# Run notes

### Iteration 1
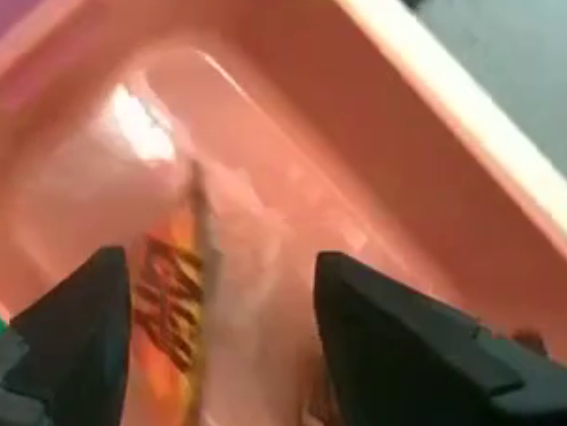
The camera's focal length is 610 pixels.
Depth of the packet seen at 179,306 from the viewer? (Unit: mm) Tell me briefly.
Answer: 181 mm or so.
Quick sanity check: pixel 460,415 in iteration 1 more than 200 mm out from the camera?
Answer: no

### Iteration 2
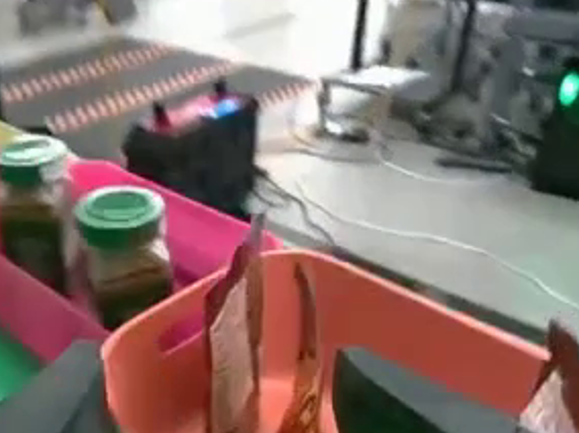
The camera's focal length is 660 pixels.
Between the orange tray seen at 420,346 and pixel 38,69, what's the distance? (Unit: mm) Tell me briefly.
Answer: Just about 3835 mm.
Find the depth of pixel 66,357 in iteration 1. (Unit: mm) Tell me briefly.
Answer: I'd say 64 mm.
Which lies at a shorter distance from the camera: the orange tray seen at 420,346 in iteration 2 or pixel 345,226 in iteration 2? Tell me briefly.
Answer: That's the orange tray seen at 420,346 in iteration 2.
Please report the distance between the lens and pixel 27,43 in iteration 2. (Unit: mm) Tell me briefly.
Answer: It's about 4181 mm away.
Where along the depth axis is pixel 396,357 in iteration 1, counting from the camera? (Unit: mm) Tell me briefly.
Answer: 81 mm from the camera.
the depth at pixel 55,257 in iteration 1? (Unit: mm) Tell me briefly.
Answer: About 233 mm.
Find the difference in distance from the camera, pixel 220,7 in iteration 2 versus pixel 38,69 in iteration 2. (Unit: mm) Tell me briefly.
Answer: Just about 1346 mm.
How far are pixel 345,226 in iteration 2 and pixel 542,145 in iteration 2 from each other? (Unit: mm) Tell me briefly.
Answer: Close to 863 mm.
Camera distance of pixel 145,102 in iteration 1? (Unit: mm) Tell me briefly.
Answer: The depth is 237 mm.
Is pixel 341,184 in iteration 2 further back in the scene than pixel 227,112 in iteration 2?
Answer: yes
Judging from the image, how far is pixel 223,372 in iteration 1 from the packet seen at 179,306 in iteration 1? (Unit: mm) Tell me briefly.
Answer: Approximately 79 mm.
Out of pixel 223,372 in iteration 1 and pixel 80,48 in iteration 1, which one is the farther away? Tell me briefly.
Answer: Pixel 223,372 in iteration 1 is further away.
